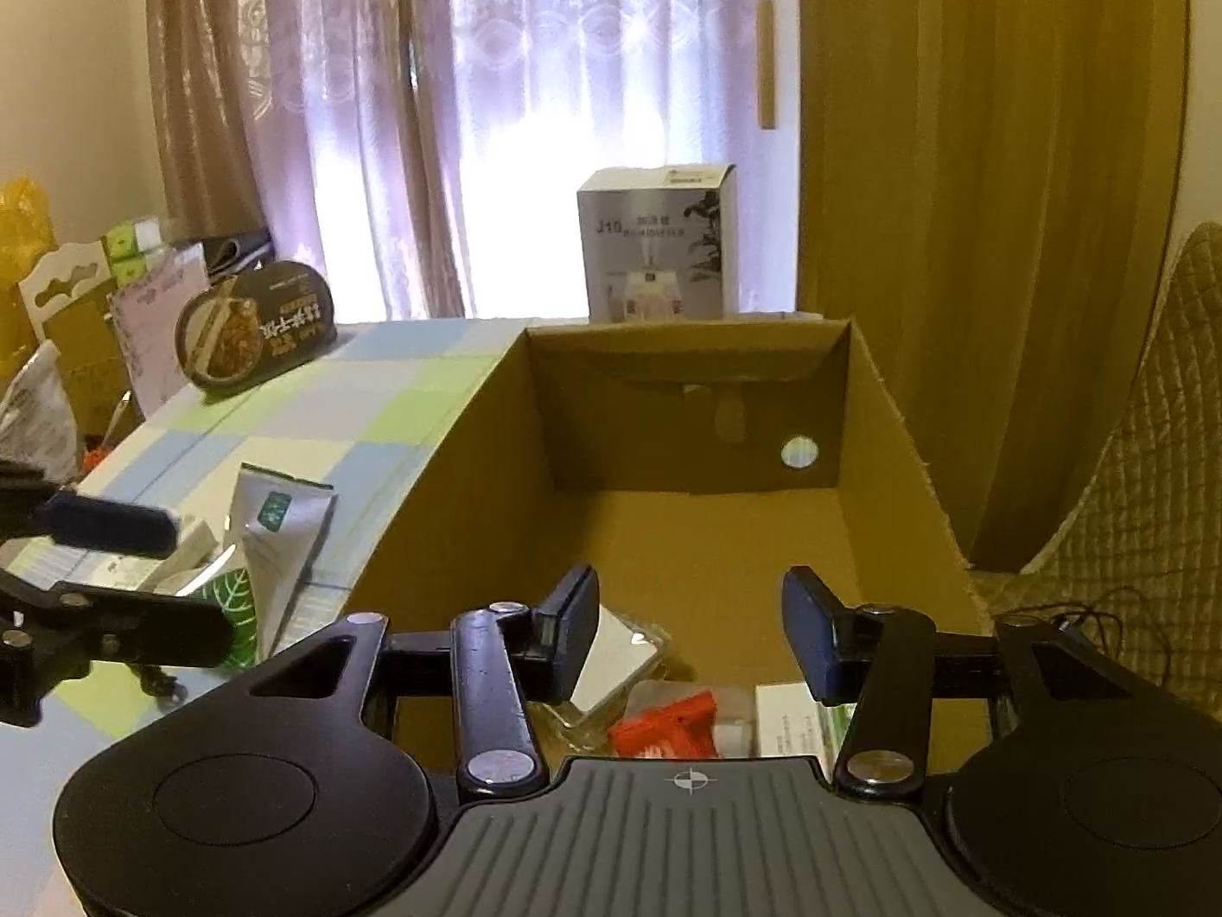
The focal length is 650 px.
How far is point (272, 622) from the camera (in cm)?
33.9
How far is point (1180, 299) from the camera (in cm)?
55.8
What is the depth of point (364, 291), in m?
1.590
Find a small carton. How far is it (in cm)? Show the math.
Position in the image: (655, 231)
Opposite edges: (583, 246), (735, 241)
Span in the image = √((735 - 583)² + (246 - 241)²) = 152 px
Physical span ≈ 14.0 cm
Distance from the camera = focal length · physical span / span in the image = 650 · 14.0 / 152 = 59.9 cm
